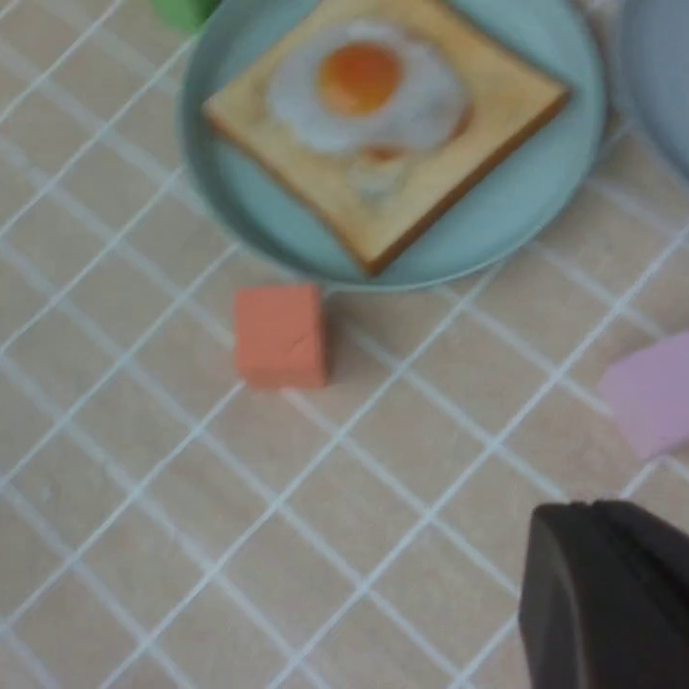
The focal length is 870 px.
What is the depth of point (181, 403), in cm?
38.4
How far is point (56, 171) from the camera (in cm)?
43.3
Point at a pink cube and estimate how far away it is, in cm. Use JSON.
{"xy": [672, 393], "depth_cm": 31.4}
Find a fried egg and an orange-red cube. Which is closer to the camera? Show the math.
Fried egg: pixel (366, 94), depth ≈ 38.7 cm
Orange-red cube: pixel (277, 309), depth ≈ 35.1 cm
Comparison: 35.1 < 38.7
Answer: orange-red cube
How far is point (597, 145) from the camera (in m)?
0.384
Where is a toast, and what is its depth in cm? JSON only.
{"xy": [374, 221], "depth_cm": 37.3}
